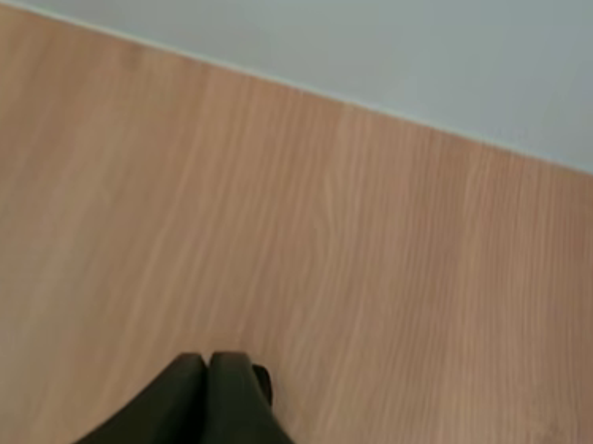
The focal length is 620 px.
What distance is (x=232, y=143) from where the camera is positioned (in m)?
0.357

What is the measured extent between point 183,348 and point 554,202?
23.9 centimetres

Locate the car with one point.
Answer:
[260, 379]

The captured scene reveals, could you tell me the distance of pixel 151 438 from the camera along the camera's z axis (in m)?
0.078

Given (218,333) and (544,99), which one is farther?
(544,99)

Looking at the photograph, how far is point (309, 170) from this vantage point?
35.9 cm

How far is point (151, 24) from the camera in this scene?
0.359 m

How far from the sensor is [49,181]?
0.327 metres

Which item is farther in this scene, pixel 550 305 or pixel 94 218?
pixel 550 305

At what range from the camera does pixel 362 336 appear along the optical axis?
0.323m

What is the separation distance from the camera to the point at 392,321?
1.083 ft

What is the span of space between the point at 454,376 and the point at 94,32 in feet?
0.949

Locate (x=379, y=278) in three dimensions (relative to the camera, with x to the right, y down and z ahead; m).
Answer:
(0.045, 0.031, 0.339)

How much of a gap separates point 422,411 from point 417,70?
7.23 inches

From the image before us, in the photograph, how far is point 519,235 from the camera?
1.200 ft

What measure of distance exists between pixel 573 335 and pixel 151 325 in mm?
230

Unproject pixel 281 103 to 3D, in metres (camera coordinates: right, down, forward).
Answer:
(-0.009, -0.072, 0.374)

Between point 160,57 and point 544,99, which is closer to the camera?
point 544,99
